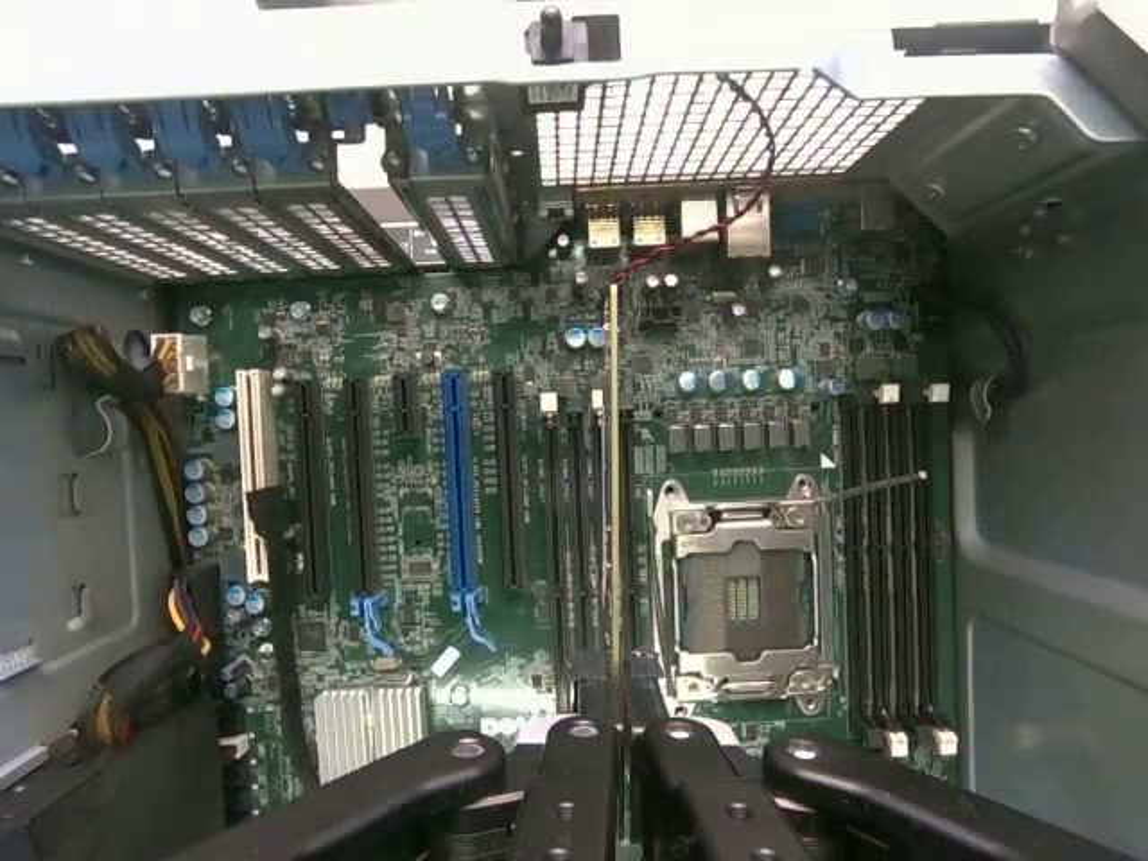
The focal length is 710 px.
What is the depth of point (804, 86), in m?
0.189
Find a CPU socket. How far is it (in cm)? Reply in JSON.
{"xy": [739, 592], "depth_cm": 29.7}
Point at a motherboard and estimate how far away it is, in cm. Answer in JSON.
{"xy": [415, 718], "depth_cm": 29.3}
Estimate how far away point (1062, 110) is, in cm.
16.3
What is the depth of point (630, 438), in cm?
29.8
